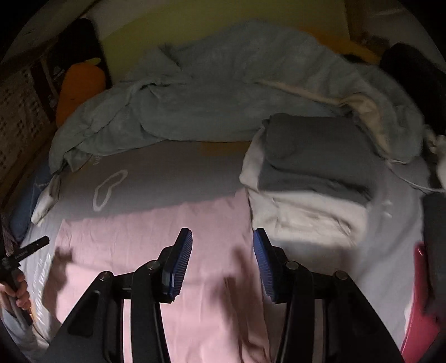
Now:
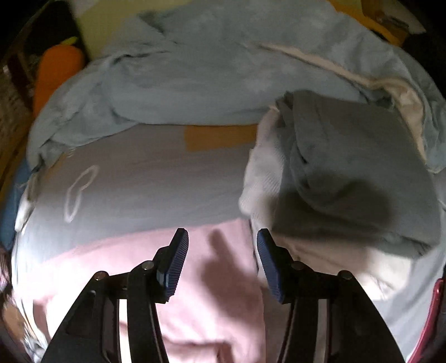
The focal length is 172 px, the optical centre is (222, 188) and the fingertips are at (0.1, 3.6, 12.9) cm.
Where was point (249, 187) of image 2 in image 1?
[245, 169]
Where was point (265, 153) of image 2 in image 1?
[255, 151]
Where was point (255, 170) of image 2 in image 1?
[249, 160]
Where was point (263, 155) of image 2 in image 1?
[253, 152]
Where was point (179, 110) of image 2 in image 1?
[197, 130]
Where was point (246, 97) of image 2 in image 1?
[245, 121]
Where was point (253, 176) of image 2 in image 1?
[248, 163]
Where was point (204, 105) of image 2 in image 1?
[216, 126]
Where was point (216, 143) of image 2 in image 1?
[225, 153]
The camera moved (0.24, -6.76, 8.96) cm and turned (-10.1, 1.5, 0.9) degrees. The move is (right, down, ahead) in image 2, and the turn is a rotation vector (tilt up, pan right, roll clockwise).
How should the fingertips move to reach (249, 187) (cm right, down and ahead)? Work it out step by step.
Same point in image 1: (245, 169)
Lens distortion: small
Without the rotation = (245, 169) rotated by (10.1, -1.5, -0.9) degrees = (241, 137)
Disparity in y = 137 - 187 = -50 px
Pixels from centre = 137 - 188 = -51 px
Depth = (focal length * move down - pixels from centre * move ahead) / disparity = (172 * (-6.76) - (-51) * 8.96) / (-50) = (-1162.72 - (-456.96)) / (-50) = -705.76 / (-50) = 14.1 cm
Right of the camera = (x - centre x) * depth / focal length = (249 - 222) * 14.1 / 172 = 2.2 cm
Down from the camera = (y - centre y) * depth / focal length = (187 - 188) * 14.1 / 172 = -0.1 cm
From the fingertips = (right, down, depth) - fingertips = (2.2, -0.1, 14.1) - (0.1, 3.6, 12.9) = (2.1, -3.7, 1.2) cm
Between the fingers? no
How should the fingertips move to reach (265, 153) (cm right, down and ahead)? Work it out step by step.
Same point in image 1: (255, 151)
Lens distortion: small
Without the rotation = (255, 151) rotated by (10.1, -1.5, -0.9) degrees = (251, 117)
Disparity in y = 117 - 153 = -36 px
Pixels from centre = 117 - 188 = -71 px
Depth = (focal length * move down - pixels from centre * move ahead) / disparity = (172 * (-6.76) - (-71) * 8.96) / (-36) = (-1162.72 - (-636.16)) / (-36) = -526.56 / (-36) = 14.6 cm
Right of the camera ~ 3.8 cm
Down from the camera ~ -3.0 cm
From the fingertips = (right, down, depth) - fingertips = (3.8, -3.0, 14.6) - (0.1, 3.6, 12.9) = (3.7, -6.6, 1.7) cm
Between the fingers? no
